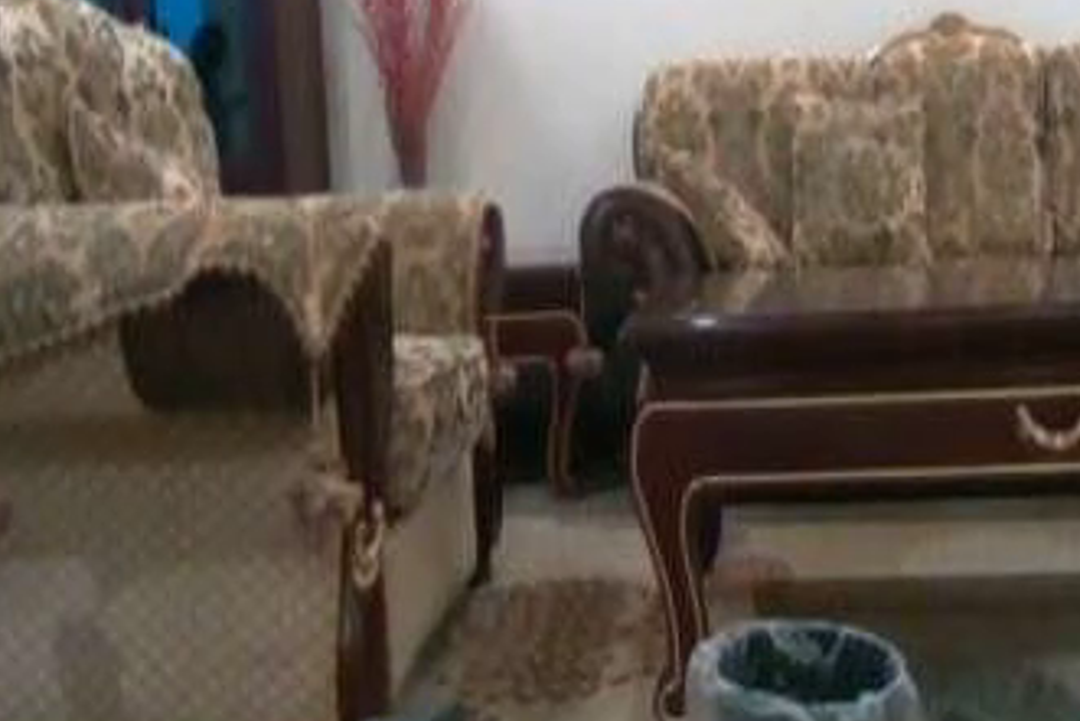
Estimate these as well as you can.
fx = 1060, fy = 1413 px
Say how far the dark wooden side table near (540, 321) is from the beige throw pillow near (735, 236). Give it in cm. 55.3 centimeters
